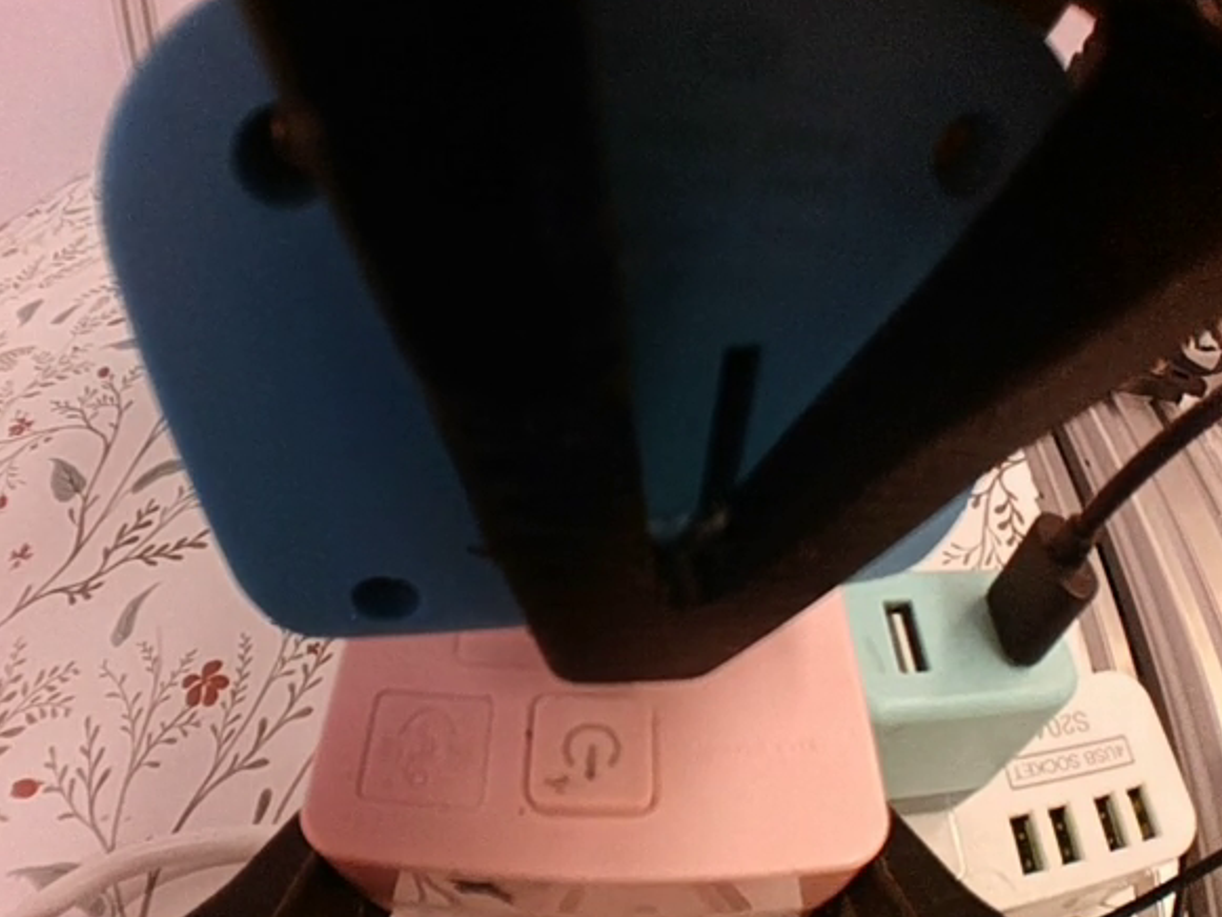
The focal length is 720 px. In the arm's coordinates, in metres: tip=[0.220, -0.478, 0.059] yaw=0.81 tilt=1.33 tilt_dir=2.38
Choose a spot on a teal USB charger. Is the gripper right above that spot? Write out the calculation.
Teal USB charger: at (955, 711)
Going straight down, the gripper lands at: (593, 799)
Gap right in the picture ≈ 0.050 m
Gap up in the picture ≈ 0.002 m
Picture right, in the arm's axes = (cos(yaw), sin(yaw)) = (cos(0.81), sin(0.81)) = (0.689, 0.724)
Picture up, in the arm's axes = (-sin(yaw), cos(yaw)) = (-0.724, 0.689)
Move = gap right * picture right + gap up * picture up = 0.050 * (0.689, 0.724) + 0.002 * (-0.724, 0.689) = (0.033, 0.038) m
Target = tip + move = (0.220, -0.478) + (0.033, 0.038) = (0.253, -0.440) m
Length of the move = sqrt(0.033^2 + 0.038^2) = 0.050 m
Lined up (within 0.02 m)? 0.050 >= 0.02, so no
